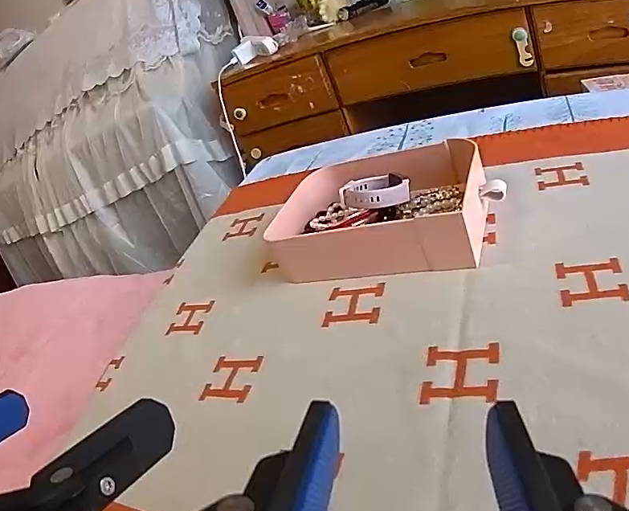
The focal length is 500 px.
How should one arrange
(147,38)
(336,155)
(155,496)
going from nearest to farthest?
(155,496) < (336,155) < (147,38)

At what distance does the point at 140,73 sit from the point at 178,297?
1098 mm

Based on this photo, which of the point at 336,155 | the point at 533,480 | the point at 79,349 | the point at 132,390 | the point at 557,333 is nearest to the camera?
the point at 533,480

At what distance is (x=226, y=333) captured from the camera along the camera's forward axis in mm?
409

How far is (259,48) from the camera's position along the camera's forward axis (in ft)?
4.247

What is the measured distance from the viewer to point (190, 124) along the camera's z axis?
4.519 feet

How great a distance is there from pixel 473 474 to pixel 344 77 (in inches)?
42.64

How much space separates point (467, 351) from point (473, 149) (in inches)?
7.82

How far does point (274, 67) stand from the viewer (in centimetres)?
119.8

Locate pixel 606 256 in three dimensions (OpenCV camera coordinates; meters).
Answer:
(0.199, -0.001, 0.295)

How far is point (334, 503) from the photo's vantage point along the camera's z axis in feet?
0.780

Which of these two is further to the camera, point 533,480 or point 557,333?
point 557,333

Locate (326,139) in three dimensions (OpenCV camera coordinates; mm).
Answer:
(26, -307, 1283)

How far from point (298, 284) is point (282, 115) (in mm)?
943

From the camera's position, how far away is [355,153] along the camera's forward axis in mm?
619

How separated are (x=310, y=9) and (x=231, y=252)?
1.244m

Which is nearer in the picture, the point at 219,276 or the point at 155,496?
the point at 155,496

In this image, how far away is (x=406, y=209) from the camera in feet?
1.380

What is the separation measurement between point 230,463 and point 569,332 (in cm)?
22.7

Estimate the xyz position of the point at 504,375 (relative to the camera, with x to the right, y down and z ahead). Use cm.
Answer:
(10.6, 6.8, 25.8)

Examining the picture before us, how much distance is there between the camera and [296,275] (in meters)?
0.418

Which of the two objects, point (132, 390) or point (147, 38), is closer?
point (132, 390)

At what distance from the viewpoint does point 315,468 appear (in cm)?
9.1
